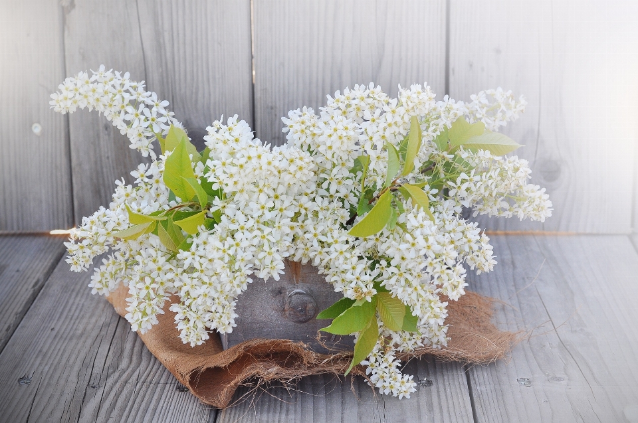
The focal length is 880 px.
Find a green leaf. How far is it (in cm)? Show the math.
Pixel: (179, 172)
Opposite edges: (181, 139), (182, 200)
Apparent span = √((182 - 181)² + (200 - 139)²) = 61 px
Physical span ≈ 5.6 cm
Distance = focal length × physical span / apparent span = 880 × 5.6 / 61 = 80.8 cm
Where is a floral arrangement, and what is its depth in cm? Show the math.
Pixel: (306, 209)
Opposite edges: (82, 221), (549, 209)
Apparent span = √((549 - 82)² + (221 - 209)²) = 467 px
Physical span ≈ 43.3 cm
Distance = focal length × physical span / apparent span = 880 × 43.3 / 467 = 81.6 cm
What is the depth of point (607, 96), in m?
1.136
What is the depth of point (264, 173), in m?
0.775
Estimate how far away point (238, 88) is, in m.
1.120
